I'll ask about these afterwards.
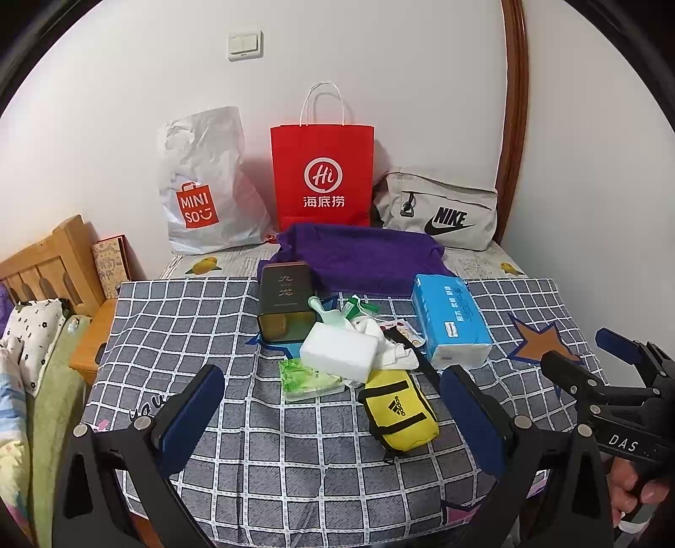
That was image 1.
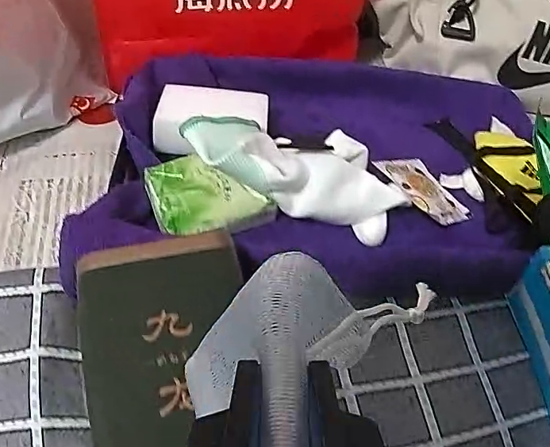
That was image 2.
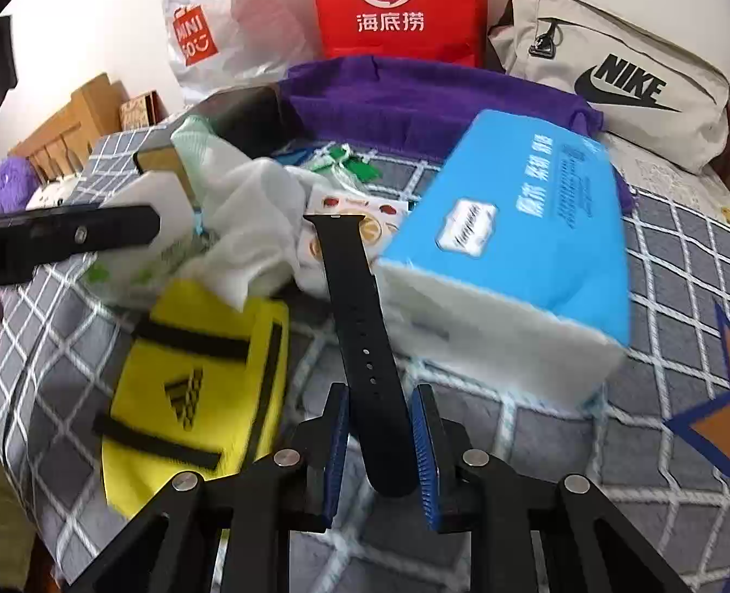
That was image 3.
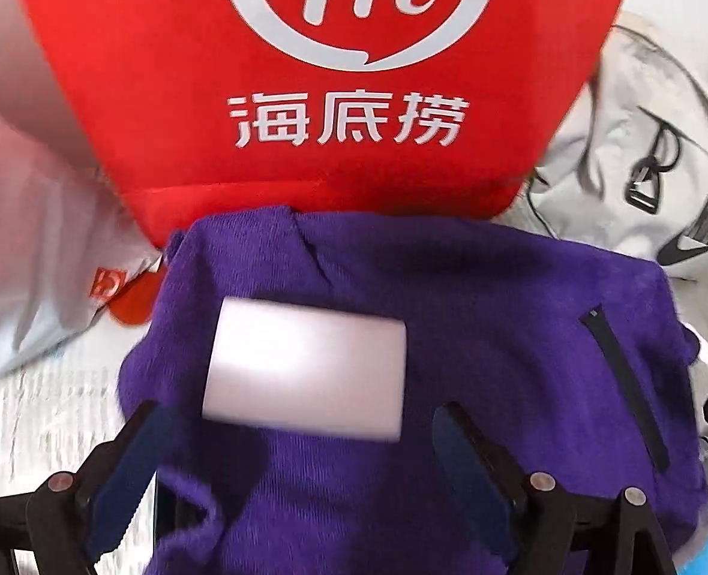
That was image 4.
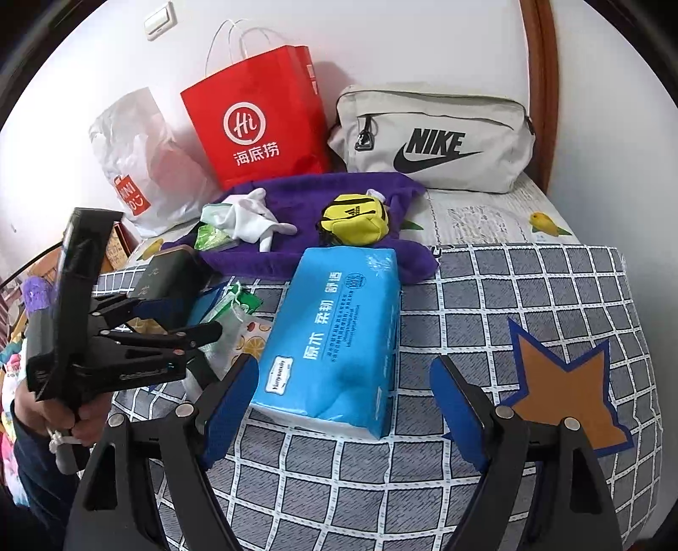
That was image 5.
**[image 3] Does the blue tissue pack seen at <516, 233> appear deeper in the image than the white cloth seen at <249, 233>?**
No

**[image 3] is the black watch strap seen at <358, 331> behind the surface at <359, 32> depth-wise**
No

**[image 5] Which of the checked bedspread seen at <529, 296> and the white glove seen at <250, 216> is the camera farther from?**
The white glove

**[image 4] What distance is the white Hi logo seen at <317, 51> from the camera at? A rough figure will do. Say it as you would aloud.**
One hundred six millimetres

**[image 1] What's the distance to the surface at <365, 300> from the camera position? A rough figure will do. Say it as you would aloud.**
Four hundred forty-two millimetres

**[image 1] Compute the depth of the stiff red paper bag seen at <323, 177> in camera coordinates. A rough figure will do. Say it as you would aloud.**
Five hundred forty-four millimetres

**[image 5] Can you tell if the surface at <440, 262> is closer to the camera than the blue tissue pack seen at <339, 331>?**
No

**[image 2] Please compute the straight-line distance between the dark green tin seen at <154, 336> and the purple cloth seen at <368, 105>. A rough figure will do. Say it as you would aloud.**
Two hundred ninety-six millimetres

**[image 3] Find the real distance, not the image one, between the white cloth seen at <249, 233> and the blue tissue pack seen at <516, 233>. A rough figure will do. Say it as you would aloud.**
One hundred six millimetres

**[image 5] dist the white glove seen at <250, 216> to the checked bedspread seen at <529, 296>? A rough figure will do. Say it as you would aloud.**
Three hundred fifty-four millimetres

